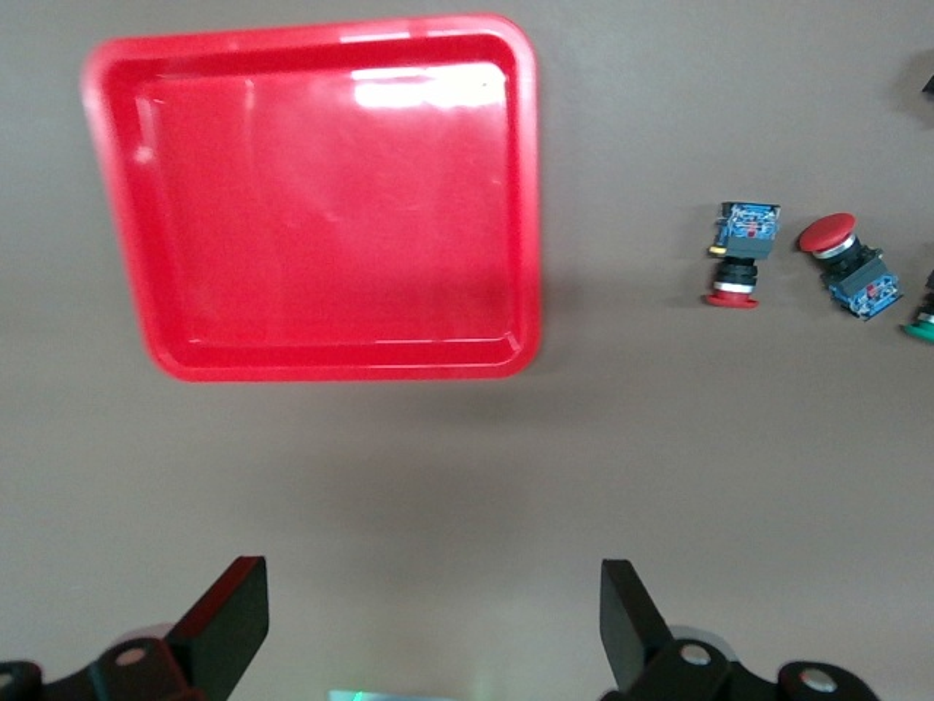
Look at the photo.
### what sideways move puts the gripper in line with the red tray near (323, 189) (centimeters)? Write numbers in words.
Eleven centimetres to the left.

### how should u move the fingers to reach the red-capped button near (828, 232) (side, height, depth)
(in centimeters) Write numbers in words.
Twenty-eight centimetres to the right, thirteen centimetres up and twenty-seven centimetres forward.

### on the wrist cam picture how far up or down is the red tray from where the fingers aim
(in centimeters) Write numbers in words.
Seventeen centimetres up.

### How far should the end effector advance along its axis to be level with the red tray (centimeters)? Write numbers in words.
Thirty centimetres.

